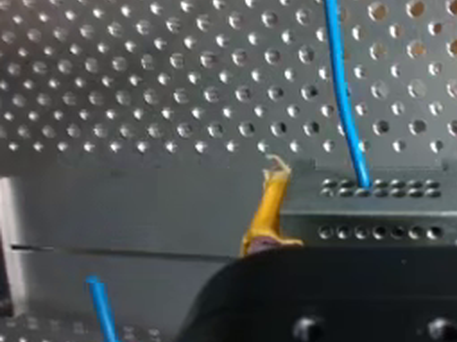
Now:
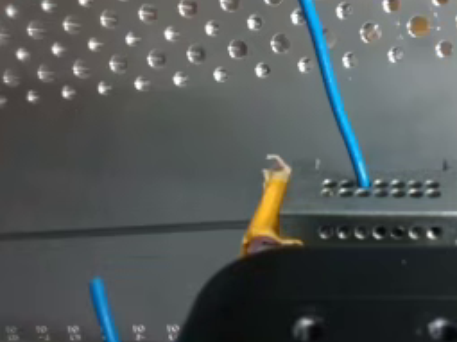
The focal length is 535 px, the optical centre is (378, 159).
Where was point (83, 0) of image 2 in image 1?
[224, 76]
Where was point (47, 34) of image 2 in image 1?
[192, 99]
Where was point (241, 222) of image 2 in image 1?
hidden
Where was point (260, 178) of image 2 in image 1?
hidden
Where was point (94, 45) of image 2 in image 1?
[228, 111]
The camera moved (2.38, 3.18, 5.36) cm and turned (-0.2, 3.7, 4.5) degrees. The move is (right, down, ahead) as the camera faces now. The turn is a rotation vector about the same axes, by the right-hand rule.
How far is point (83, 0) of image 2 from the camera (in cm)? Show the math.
In image 1: (224, 76)
Lens distortion: small
With the camera's turn undone = (224, 76) rotated by (0.2, -3.7, -4.5) degrees = (179, 86)
Disparity in x = 179 - 83 = 96 px
Pixels from centre = 179 - 378 = -199 px
Depth = (focal length · move right - pixels from centre · move ahead) / disparity = (535 · 2.38 - (-199) · 5.36) / 96 = (1273.3 - (-1066.64)) / 96 = 2339.94 / 96 = 24.4 cm
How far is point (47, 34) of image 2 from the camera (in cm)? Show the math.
In image 1: (192, 99)
Lens distortion: small
With the camera's turn undone = (192, 99) rotated by (0.2, -3.7, -4.5) degrees = (148, 112)
Disparity in x = 148 - 47 = 101 px
Pixels from centre = 148 - 378 = -230 px
Depth = (focal length · move right - pixels from centre · move ahead) / disparity = (535 · 2.38 - (-230) · 5.36) / 101 = (1273.3 - (-1232.8)) / 101 = 2506.1 / 101 = 24.8 cm
